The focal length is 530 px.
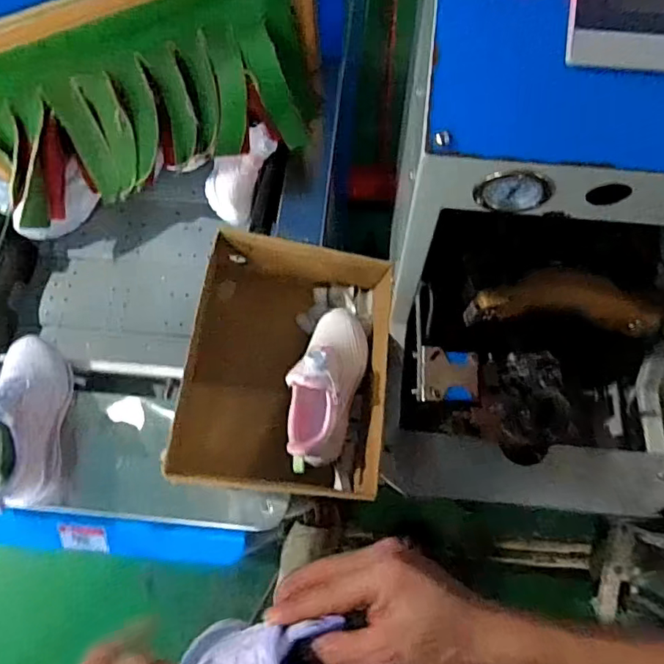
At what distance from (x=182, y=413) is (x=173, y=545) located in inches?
8.29

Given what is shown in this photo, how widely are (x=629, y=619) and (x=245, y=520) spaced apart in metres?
0.79

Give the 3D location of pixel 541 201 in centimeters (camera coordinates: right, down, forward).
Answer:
(15.6, -9.8, 38.2)

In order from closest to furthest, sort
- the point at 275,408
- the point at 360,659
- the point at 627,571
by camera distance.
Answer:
the point at 360,659 → the point at 275,408 → the point at 627,571

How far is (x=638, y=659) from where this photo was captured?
14.19 inches

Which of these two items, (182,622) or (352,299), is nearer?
(352,299)

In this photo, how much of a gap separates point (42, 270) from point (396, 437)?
2.164 ft

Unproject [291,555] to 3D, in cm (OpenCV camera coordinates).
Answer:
(-9.4, 52.0, 132.2)

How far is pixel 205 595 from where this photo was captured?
1.48 metres

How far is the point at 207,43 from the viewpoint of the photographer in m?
0.78

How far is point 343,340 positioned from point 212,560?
1.185 ft

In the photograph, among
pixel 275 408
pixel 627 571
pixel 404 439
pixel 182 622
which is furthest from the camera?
pixel 182 622

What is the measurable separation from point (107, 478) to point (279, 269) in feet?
1.25

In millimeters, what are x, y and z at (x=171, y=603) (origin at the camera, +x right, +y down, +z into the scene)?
(-420, 708, 1507)

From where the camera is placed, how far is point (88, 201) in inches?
35.69

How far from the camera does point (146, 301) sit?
907mm

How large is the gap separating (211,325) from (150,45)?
1.412ft

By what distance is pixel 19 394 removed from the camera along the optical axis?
2.371 feet

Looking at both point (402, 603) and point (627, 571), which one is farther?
point (627, 571)

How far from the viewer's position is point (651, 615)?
1029 mm

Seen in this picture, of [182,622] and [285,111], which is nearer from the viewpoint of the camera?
[285,111]

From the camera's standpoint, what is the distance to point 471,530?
1.36 meters

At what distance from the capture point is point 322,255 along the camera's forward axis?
2.428ft
